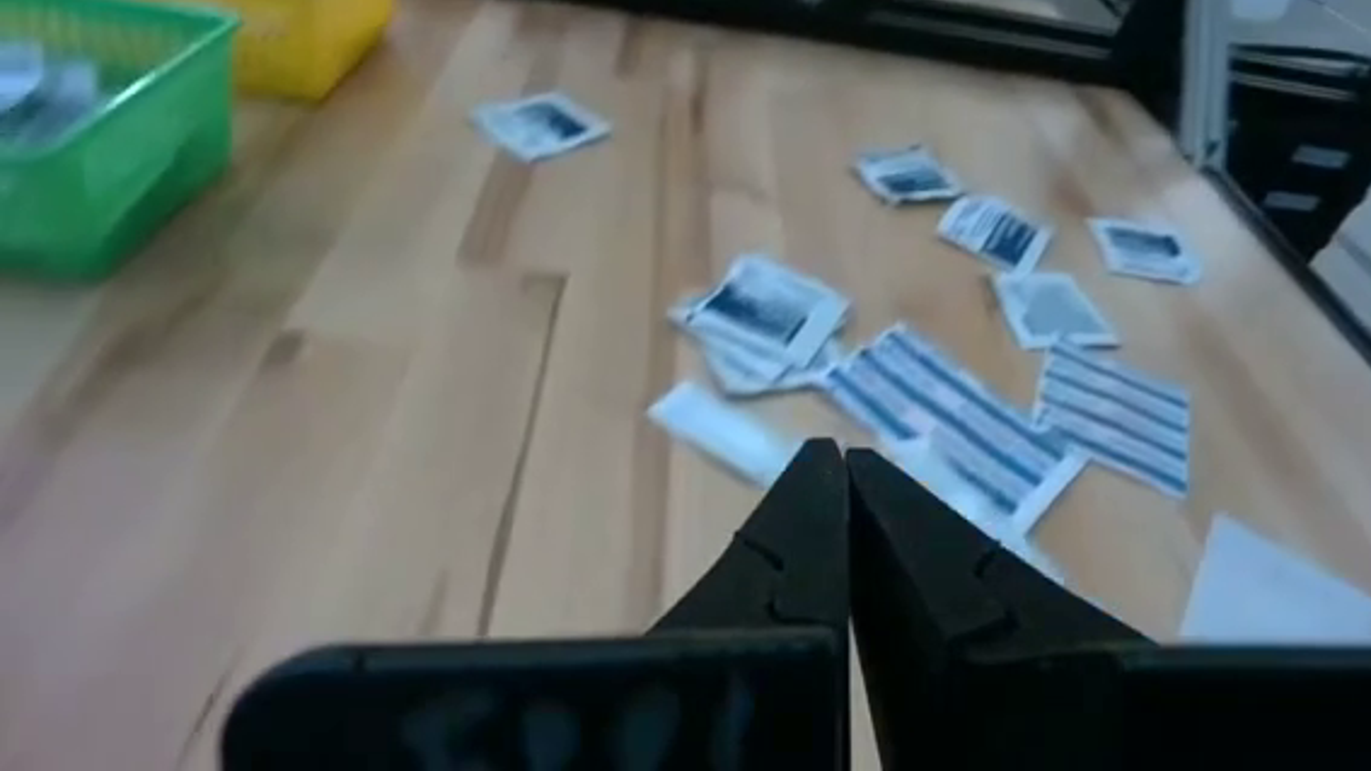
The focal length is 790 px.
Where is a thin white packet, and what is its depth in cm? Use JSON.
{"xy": [985, 228], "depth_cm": 38.5}
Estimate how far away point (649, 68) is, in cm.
45.1
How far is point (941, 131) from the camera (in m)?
0.462
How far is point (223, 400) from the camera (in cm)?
23.3
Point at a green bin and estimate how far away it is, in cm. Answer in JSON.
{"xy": [93, 187], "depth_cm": 23.7}
